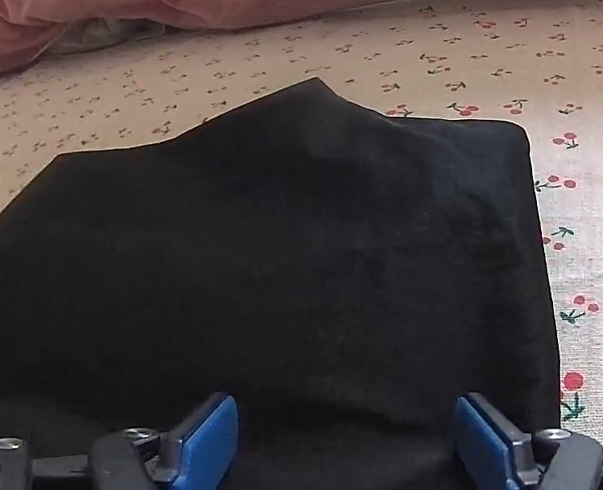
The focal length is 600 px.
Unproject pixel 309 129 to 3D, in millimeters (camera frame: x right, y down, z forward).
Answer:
(3, -52, 271)

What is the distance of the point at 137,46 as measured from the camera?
599mm

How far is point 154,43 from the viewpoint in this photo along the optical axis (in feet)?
1.94

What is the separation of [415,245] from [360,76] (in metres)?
0.23

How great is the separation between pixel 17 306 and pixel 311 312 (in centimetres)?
11.4

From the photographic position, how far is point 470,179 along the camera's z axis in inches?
8.87

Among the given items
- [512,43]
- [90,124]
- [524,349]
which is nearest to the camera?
[524,349]

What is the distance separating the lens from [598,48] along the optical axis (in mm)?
357

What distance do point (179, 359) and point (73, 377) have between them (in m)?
0.04

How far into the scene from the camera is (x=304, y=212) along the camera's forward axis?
0.22 metres

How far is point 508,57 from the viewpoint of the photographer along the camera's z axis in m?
0.37

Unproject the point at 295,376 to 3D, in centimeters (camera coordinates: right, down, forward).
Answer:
(-0.2, 3.7, 16.5)

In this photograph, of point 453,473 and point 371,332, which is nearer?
point 453,473

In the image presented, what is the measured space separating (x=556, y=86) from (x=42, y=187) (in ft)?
0.96

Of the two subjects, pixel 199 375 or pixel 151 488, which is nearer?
pixel 151 488

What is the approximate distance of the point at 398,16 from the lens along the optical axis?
0.49m

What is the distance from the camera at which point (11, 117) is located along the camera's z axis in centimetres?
52.9

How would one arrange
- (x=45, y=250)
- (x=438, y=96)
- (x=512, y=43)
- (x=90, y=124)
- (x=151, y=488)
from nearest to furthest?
(x=151, y=488), (x=45, y=250), (x=438, y=96), (x=512, y=43), (x=90, y=124)

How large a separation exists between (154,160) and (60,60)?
1.477ft

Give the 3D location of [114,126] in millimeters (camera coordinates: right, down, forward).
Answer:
(-140, -89, 431)

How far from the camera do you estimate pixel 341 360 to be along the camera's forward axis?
0.17 meters

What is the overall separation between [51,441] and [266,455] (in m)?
0.07

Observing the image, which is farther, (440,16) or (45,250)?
(440,16)
